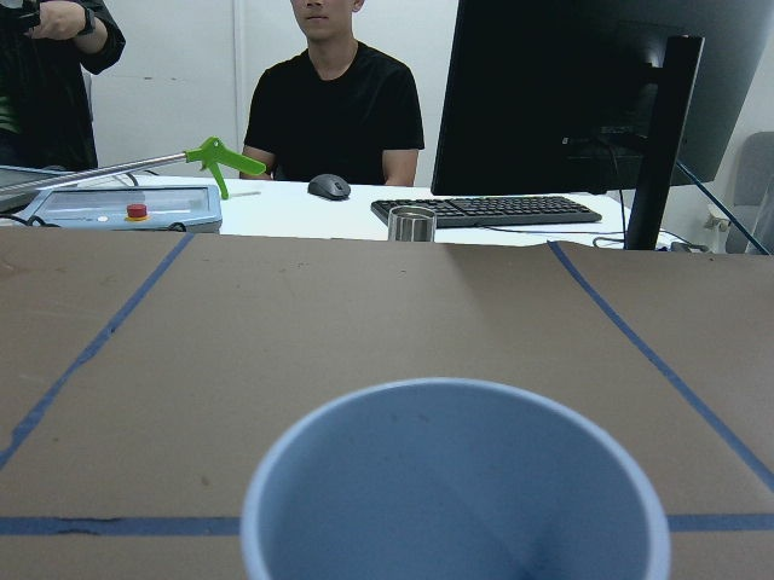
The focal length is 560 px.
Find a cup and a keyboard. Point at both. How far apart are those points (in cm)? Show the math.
Cup: pixel (409, 222), depth ≈ 65.2 cm
Keyboard: pixel (509, 210), depth ≈ 109.9 cm
Difference in the image plane ≈ 22.7 cm
Depth difference = 109.9 - 65.2 = 44.7 cm
Straight-line distance = √(difference in the image plane² + depth difference²) = √(22.7² + 44.7²) = 50.1 cm
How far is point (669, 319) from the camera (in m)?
0.48
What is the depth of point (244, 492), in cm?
26.9
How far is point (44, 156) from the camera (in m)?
1.48
